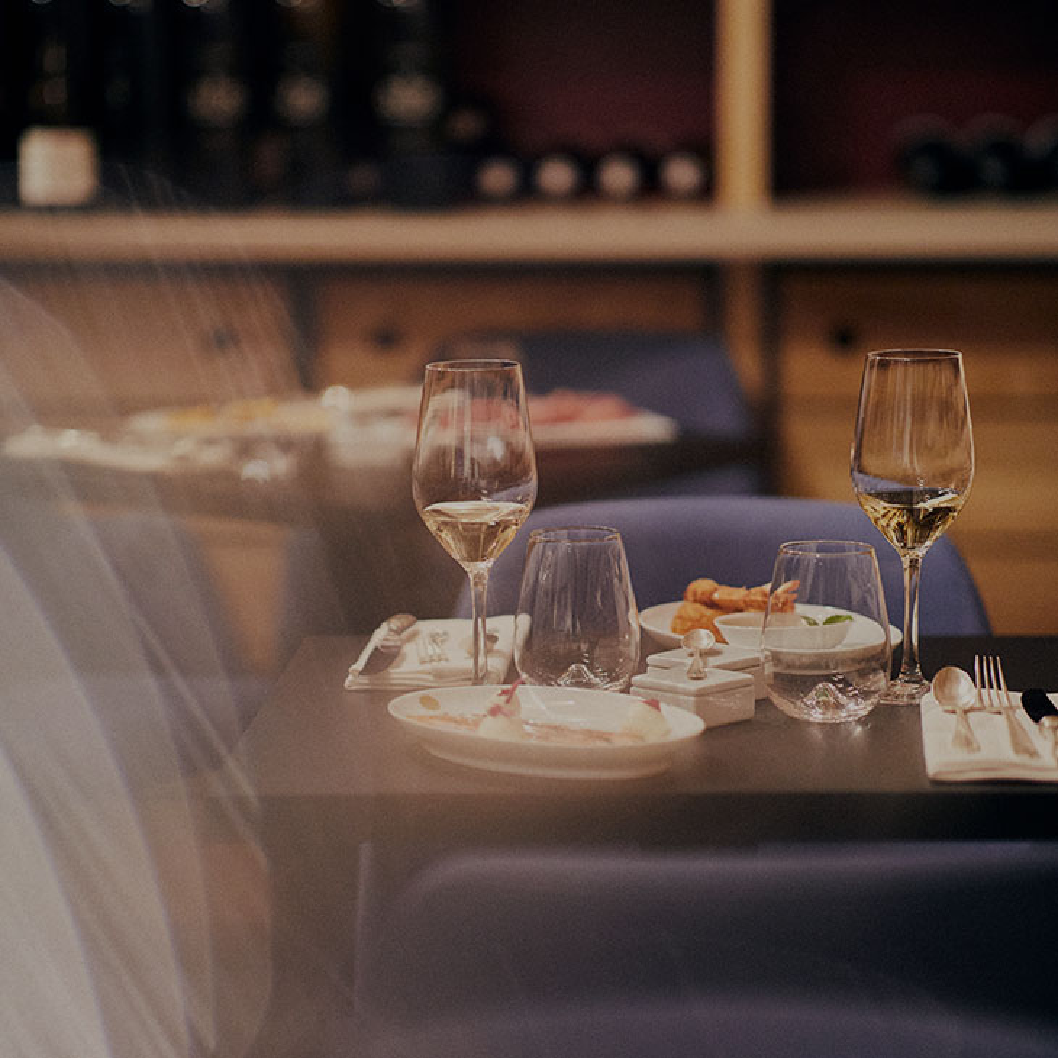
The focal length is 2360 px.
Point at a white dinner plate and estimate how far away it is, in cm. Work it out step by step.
Pixel: (544, 751)
Opposite edges: (390, 710), (694, 736)
Size in the image = sqrt((694 - 390)**2 + (736 - 710)**2) = 305 px
Actual size ~ 17.6 cm
Distance = focal length * actual size / size in the image = 2360 * 17.6 / 305 = 136.2 cm
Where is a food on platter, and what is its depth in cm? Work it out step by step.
Pixel: (570, 735)
Opposite edges: (410, 718), (671, 729)
Size in the image = sqrt((671 - 410)**2 + (729 - 718)**2) = 261 px
Actual size ~ 15.1 cm
Distance = focal length * actual size / size in the image = 2360 * 15.1 / 261 = 136.5 cm
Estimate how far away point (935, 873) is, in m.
1.668
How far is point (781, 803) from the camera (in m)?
1.305
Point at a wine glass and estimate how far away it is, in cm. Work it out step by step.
Pixel: (912, 471)
Opposite edges: (906, 703), (915, 350)
Size in the image = sqrt((915 - 906)**2 + (703 - 350)**2) = 353 px
Actual size ~ 23.1 cm
Distance = focal length * actual size / size in the image = 2360 * 23.1 / 353 = 154.4 cm
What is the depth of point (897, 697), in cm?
148.9
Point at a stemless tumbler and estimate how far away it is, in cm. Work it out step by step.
Pixel: (826, 631)
Opposite edges: (826, 541), (826, 722)
Size in the image = 722 - 541 = 181 px
Actual size ~ 11.0 cm
Distance = focal length * actual size / size in the image = 2360 * 11.0 / 181 = 143.4 cm
